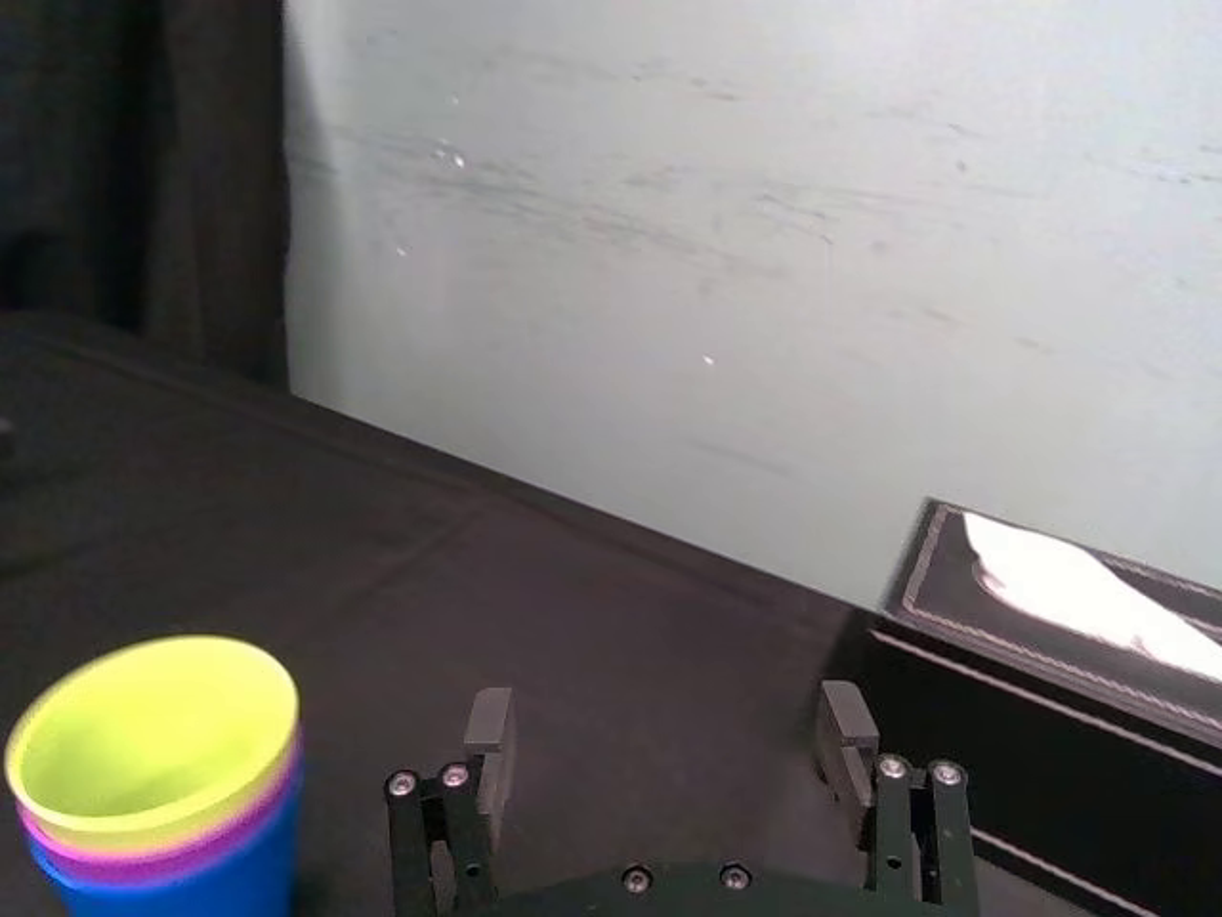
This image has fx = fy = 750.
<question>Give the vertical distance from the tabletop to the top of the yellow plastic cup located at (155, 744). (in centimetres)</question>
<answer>10.4 centimeters</answer>
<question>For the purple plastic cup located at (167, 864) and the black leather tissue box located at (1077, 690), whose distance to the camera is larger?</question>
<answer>The black leather tissue box</answer>
